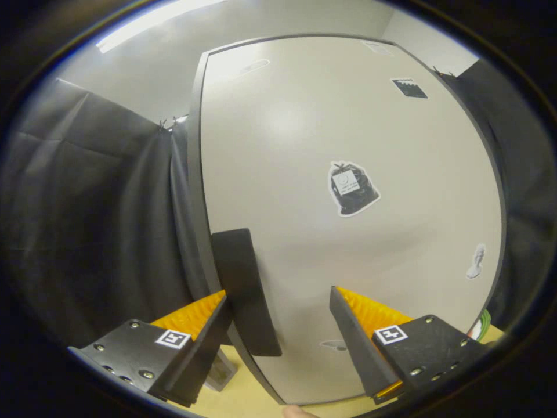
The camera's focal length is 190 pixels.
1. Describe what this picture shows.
A fisheye view shows a two-fingered gripper in front of a large pale panel with a dark bar and several stickers on it, with black curtains on both sides.
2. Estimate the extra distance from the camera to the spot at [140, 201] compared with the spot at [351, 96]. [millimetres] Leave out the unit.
529
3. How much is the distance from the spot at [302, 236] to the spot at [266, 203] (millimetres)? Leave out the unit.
44
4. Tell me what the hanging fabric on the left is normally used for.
Blocking light or screening off an area.
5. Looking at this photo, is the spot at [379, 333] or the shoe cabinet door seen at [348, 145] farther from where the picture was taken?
shoe cabinet door seen at [348, 145]
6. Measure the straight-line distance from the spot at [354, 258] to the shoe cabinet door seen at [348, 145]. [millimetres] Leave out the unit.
111
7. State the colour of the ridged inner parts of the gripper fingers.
They are orange-yellow.
